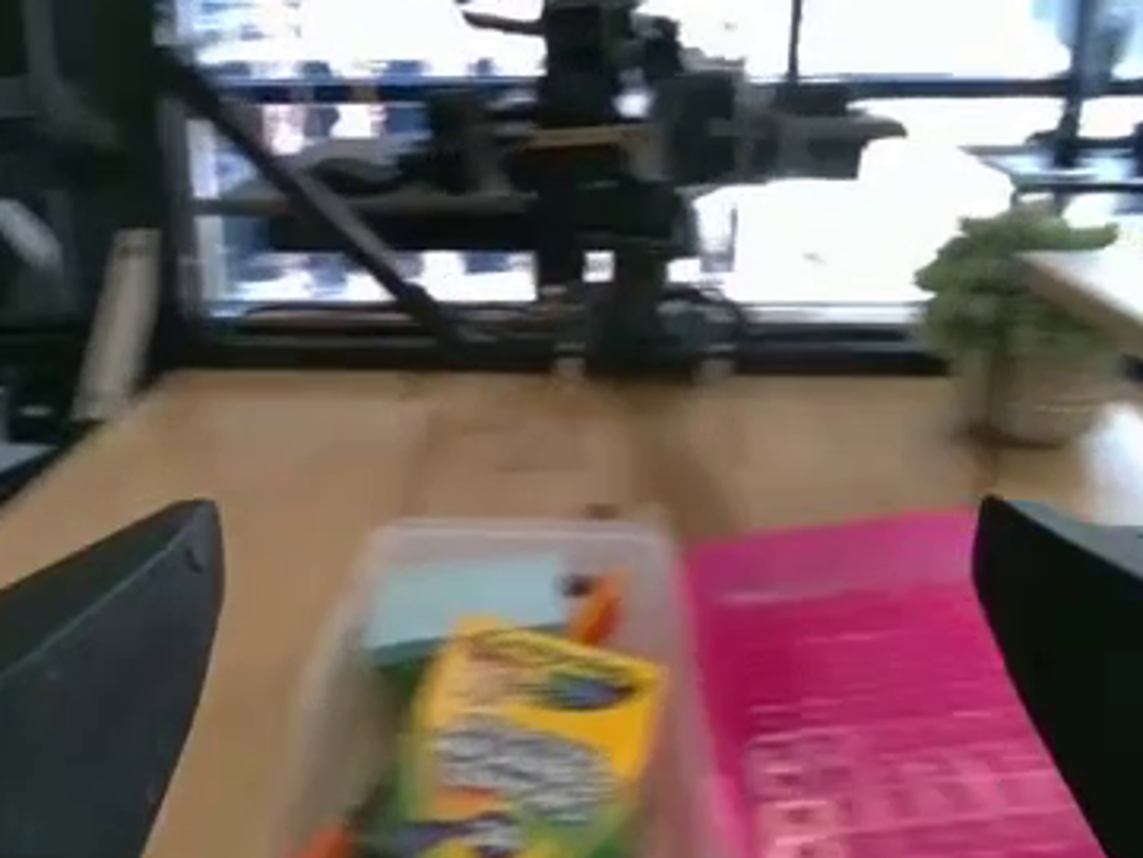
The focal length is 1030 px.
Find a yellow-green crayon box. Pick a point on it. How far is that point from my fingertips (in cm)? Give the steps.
Where the fingertips would meet: at (611, 541), depth ≈ 10.9 cm
Yellow-green crayon box: at (536, 710), depth ≈ 32.3 cm
Forward = object depth − fingertip depth = 32.3 − 10.9 = 21.4 cm
Right of the fingertips ≈ -0.3 cm
Down from the fingertips ≈ 9.0 cm
Distance = √(forward² + right² + down²) = √(21.4² + (-0.3)² + 9.0²) = 23.2 cm
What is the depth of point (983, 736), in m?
0.370
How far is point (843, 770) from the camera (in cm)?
35.5
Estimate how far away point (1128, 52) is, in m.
2.573
